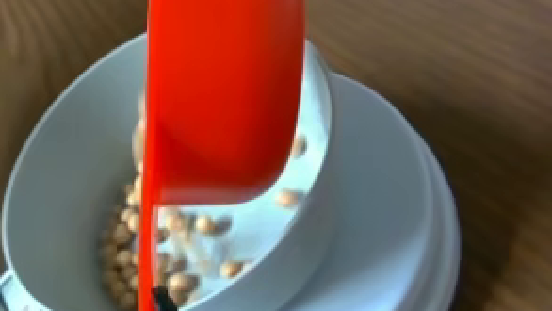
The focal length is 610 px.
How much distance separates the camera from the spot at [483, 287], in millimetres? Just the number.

223

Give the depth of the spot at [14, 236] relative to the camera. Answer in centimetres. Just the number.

19.7

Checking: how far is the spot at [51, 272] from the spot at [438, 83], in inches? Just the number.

7.0

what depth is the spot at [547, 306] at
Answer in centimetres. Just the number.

21.3

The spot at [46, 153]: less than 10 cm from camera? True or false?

False.

